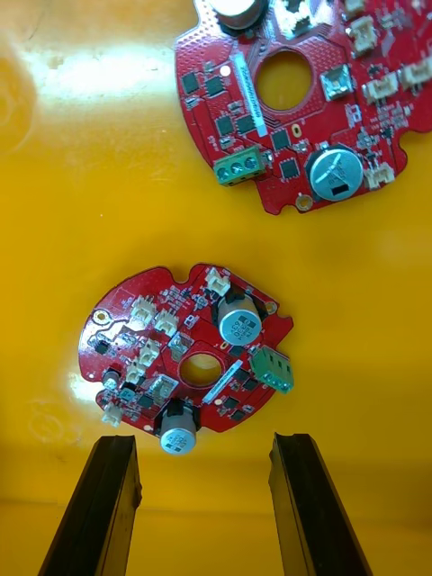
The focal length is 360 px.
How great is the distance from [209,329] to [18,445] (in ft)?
0.437

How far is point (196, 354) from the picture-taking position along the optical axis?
15.6 cm

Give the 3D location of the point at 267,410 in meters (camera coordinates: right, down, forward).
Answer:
(0.029, 0.064, 0.172)

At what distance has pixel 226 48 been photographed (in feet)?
0.392

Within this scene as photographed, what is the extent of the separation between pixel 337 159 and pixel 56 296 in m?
0.129

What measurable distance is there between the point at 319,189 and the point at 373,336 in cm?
7.7

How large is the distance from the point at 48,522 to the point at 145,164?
8.01 inches

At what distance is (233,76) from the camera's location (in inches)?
4.81

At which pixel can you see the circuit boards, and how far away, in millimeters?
(181, 315), 147 millimeters

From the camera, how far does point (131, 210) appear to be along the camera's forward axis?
0.476ft

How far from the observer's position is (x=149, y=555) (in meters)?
0.184

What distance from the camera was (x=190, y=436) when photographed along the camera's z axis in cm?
15.3

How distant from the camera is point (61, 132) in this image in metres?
0.138

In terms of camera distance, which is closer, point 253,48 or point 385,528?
point 253,48

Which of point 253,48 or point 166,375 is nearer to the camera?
point 253,48

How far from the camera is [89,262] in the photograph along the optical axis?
154 millimetres

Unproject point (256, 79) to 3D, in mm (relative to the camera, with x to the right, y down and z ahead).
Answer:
(17, -69, 122)

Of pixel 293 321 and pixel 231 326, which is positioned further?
pixel 293 321
